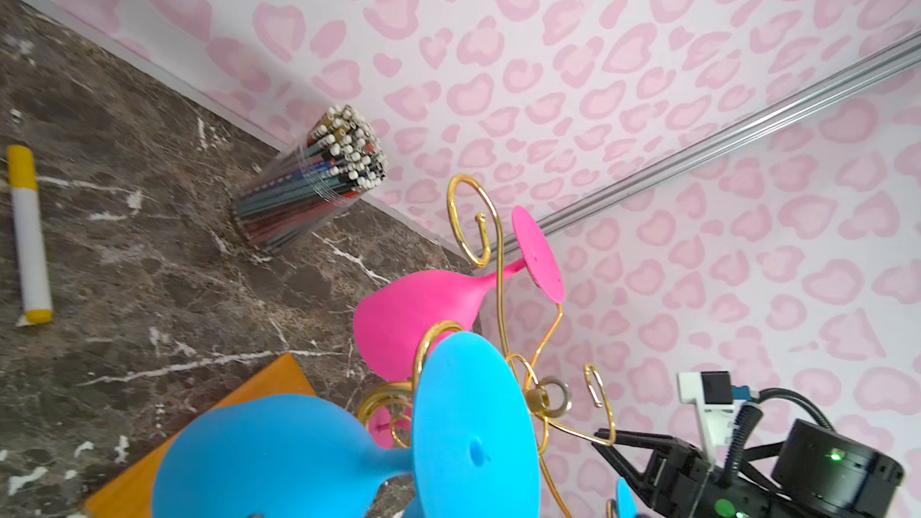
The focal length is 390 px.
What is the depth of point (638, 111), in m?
0.664
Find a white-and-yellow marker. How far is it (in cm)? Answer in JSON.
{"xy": [22, 164], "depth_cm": 31.5}
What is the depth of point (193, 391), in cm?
38.1
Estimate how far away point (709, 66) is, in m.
0.607
